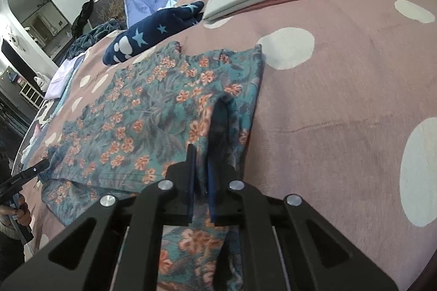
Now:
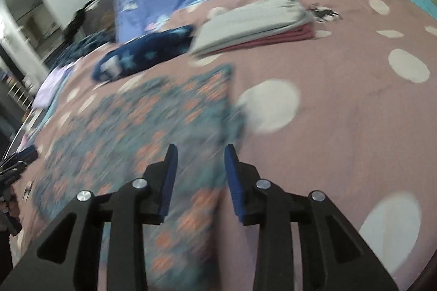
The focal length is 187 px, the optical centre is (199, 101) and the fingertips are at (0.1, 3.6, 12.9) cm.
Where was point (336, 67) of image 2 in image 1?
[347, 12]
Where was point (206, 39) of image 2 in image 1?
[217, 4]
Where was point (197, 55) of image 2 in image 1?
[210, 19]
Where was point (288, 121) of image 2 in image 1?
[307, 56]
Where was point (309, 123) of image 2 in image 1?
[329, 56]
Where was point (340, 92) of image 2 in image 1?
[353, 30]
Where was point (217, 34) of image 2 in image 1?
out of view
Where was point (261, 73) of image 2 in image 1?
[274, 24]
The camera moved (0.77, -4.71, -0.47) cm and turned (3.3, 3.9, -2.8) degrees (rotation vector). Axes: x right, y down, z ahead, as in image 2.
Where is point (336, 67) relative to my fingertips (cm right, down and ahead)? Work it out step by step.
Match in image 1: (347, 12)
Lens distortion: too large to triangulate
Estimated depth ≈ 17.1 cm
Right of the camera ≈ 15.9 cm
Down from the camera ≈ -4.0 cm
Offset = (right, down, depth) - fingertips = (15.9, -4.0, 17.1) - (0.1, 3.6, 12.9) = (15.8, -7.6, 4.2) cm
Would closing now pinch that exact spot? no
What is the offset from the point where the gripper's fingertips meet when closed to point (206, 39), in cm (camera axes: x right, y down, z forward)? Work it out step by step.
Match in image 1: (217, 4)
Lens distortion: too large to triangulate
Estimated depth ≈ 32.9 cm
Right of the camera ≈ 1.1 cm
Down from the camera ≈ -11.4 cm
Offset = (right, down, depth) - fingertips = (1.1, -11.4, 32.9) - (0.1, 3.6, 12.9) = (1.0, -15.0, 20.0) cm
Would closing now pinch that exact spot? no
